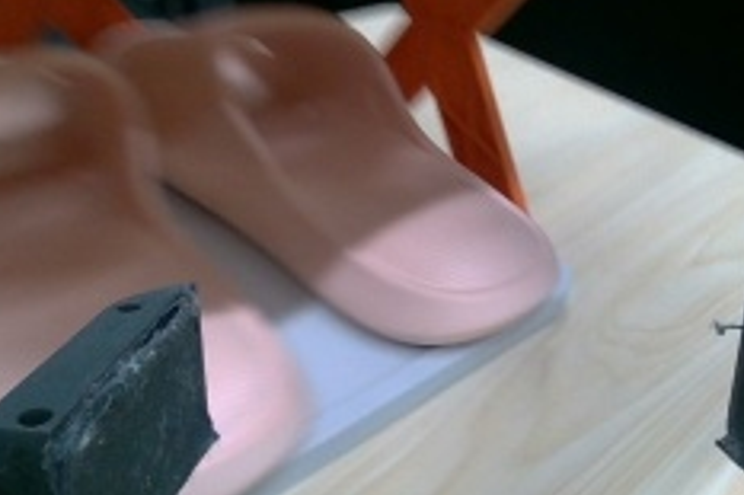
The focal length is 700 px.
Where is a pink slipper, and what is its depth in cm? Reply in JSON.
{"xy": [301, 154], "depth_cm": 29.9}
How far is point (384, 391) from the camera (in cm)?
24.1
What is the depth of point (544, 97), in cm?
47.8
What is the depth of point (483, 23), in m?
0.287
